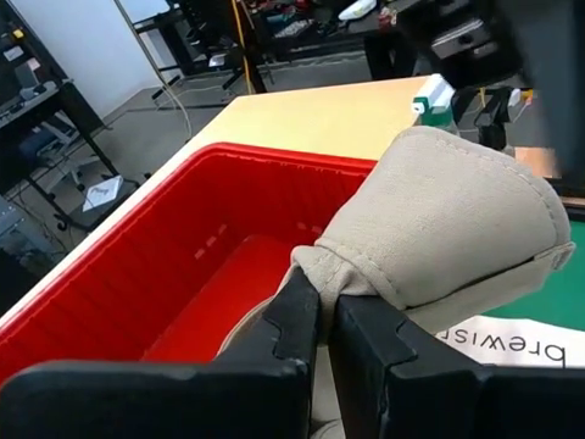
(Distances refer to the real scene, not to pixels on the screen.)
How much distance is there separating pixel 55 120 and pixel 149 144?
0.839 m

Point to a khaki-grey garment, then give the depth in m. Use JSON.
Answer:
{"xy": [444, 226], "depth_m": 0.096}

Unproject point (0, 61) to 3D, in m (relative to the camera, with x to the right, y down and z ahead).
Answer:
(-1.778, -0.961, 2.340)

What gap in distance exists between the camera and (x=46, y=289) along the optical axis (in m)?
0.520

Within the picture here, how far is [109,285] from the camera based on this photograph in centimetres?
57.8

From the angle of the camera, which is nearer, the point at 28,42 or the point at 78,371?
the point at 78,371

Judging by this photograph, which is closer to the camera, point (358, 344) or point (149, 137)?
point (358, 344)

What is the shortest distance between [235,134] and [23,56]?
81.04 inches

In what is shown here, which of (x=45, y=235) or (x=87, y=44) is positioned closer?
(x=45, y=235)

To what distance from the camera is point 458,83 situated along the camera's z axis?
0.656 feet

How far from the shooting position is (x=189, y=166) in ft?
2.155

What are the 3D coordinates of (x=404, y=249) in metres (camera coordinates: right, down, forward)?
(0.026, 0.007, 0.094)

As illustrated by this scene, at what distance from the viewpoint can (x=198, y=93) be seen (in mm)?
4584

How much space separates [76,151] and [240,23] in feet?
8.332

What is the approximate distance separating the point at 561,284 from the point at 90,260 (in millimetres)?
649

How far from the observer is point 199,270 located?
70.4 cm

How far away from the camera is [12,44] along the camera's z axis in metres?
2.377

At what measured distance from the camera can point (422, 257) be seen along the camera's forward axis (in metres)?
0.094
